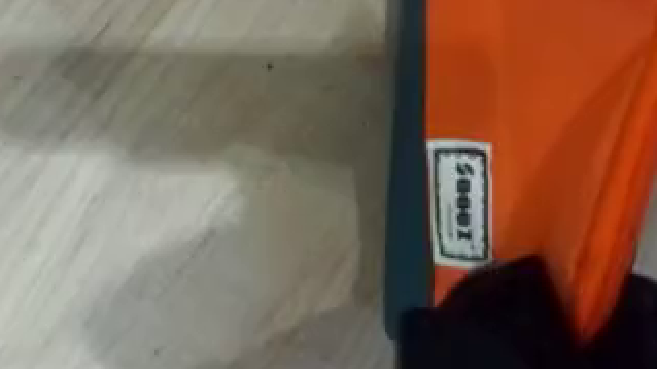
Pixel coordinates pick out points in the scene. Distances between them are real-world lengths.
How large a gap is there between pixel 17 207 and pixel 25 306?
0.030 meters

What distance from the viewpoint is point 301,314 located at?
0.808 feet

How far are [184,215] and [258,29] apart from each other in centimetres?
6.4

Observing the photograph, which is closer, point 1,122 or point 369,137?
point 1,122

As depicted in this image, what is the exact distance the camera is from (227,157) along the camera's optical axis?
242 mm

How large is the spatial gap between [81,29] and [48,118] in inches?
1.12

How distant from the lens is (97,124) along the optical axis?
23.5cm

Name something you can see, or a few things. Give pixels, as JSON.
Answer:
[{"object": "small white label", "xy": [460, 200]}]

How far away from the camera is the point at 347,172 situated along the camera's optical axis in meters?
0.249

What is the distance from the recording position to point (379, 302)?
251mm

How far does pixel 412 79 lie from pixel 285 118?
4.3 cm

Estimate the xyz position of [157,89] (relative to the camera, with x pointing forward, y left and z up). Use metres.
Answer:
(0.239, 0.053, 0.029)

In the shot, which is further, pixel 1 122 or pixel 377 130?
pixel 377 130

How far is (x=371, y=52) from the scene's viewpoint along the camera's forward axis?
0.251m

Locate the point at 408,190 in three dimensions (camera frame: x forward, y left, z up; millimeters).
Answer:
(238, -26, -2)

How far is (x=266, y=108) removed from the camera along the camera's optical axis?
24.5cm

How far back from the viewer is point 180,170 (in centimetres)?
24.0
